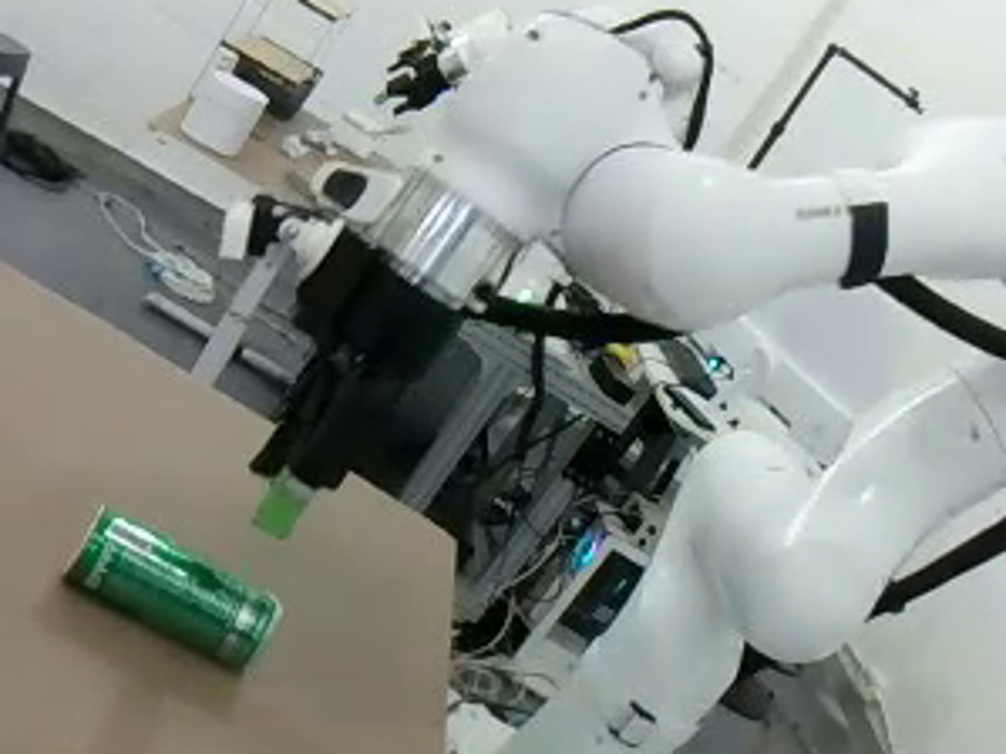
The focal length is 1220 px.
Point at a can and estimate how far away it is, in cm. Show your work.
Pixel: (173, 587)
Endpoints: (85, 544), (265, 642)
Span in pixels = √((265 − 85)² + (642 − 544)²) = 205 px
Physical span ≈ 12.8 cm
Depth = focal length × physical span ÷ span in pixels = 1220 × 12.8 ÷ 205 = 76.2 cm
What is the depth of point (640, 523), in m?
2.901
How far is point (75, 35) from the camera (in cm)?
355.3
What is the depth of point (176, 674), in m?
0.739
